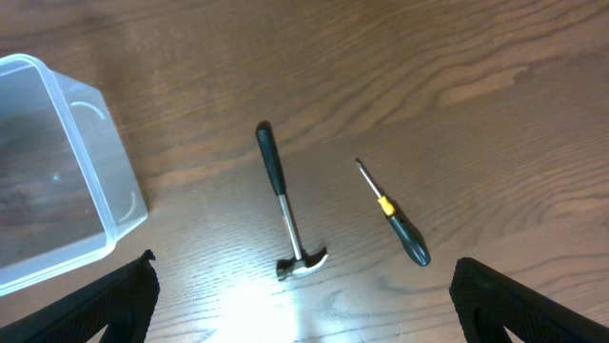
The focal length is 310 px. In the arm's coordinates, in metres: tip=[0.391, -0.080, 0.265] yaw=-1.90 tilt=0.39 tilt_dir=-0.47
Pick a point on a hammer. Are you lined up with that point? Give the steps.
Hammer: pixel (303, 265)
Where the gripper would land: (290, 189)
Offset right in the picture ≈ 0.016 m
Offset up in the picture ≈ -0.092 m
Picture right, in the arm's axes = (cos(yaw), sin(yaw)) = (cos(-1.90), sin(-1.90)) = (-0.323, -0.946)
Picture up, in the arm's axes = (-sin(yaw), cos(yaw)) = (0.946, -0.323)
Move = offset right × picture right + offset up × picture up = 0.016 × (-0.323, -0.946) + (-0.092) × (0.946, -0.323) = (-0.092, 0.015) m
New position = tip + move = (0.391, -0.080) + (-0.092, 0.015) = (0.299, -0.065) m
Length of the move = √((-0.092)² + 0.015²) = 0.093 m
Lined up (within 0.02 m)? 0.093 ≥ 0.02, so no
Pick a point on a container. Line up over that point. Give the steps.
Container: pixel (72, 206)
Where the gripper would land: (290, 189)
Offset right in the picture ≈ -0.258 m
Offset up in the picture ≈ -0.022 m
Picture right, in the arm's axes = (cos(yaw), sin(yaw)) = (cos(-1.90), sin(-1.90)) = (-0.323, -0.946)
Picture up, in the arm's axes = (-sin(yaw), cos(yaw)) = (0.946, -0.323)
Move = offset right × picture right + offset up × picture up = -0.258 × (-0.323, -0.946) + (-0.022) × (0.946, -0.323) = (0.063, 0.251) m
New position = tip + move = (0.391, -0.080) + (0.063, 0.251) = (0.454, 0.171) m
Length of the move = √(0.063² + 0.251²) = 0.259 m
Lined up to begin with (within 0.02 m)? 0.259 ≥ 0.02, so no
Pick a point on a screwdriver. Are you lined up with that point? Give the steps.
Screwdriver: pixel (409, 234)
Where the gripper would land: (290, 189)
Offset right in the picture ≈ 0.143 m
Offset up in the picture ≈ -0.054 m
Picture right, in the arm's axes = (cos(yaw), sin(yaw)) = (cos(-1.90), sin(-1.90)) = (-0.323, -0.946)
Picture up, in the arm's axes = (-sin(yaw), cos(yaw)) = (0.946, -0.323)
Move = offset right × picture right + offset up × picture up = 0.143 × (-0.323, -0.946) + (-0.054) × (0.946, -0.323) = (-0.097, -0.118) m
New position = tip + move = (0.391, -0.080) + (-0.097, -0.118) = (0.294, -0.198) m
Length of the move = √((-0.097)² + (-0.118)²) = 0.153 m
Lined up (within 0.02 m)? 0.153 ≥ 0.02, so no
